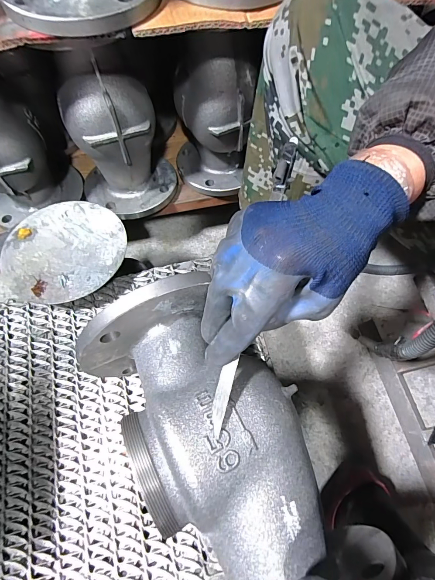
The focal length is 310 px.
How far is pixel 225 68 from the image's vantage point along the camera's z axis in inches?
17.60

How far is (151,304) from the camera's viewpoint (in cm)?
26.0

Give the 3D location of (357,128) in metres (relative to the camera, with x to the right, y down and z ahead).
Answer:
(0.110, -0.126, 0.247)

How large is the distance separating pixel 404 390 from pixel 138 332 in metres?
0.50

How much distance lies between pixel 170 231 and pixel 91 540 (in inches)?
22.93

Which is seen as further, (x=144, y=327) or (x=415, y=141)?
(x=144, y=327)

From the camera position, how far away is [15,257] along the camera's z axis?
43.4 cm

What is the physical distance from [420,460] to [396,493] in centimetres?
6.9

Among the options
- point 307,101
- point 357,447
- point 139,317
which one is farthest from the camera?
point 357,447

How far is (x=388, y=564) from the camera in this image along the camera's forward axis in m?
0.20

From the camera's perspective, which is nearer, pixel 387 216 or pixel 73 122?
pixel 387 216

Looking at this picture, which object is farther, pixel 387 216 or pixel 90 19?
pixel 90 19

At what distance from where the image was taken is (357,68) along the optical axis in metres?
0.30

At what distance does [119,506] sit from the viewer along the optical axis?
13.43 inches

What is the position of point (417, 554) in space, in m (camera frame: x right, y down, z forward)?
(0.226, 0.299, 0.328)

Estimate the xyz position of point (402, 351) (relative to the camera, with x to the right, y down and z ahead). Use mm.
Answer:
(235, 80, 382)

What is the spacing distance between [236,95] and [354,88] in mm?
219

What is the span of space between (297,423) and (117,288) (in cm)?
31.5

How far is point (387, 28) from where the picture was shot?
28.8 cm

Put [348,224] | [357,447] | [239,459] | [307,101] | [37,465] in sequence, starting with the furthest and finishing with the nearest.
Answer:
[357,447], [37,465], [307,101], [239,459], [348,224]

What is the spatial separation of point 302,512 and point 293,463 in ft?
0.11

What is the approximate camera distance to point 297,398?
567 mm

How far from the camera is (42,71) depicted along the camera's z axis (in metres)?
0.54
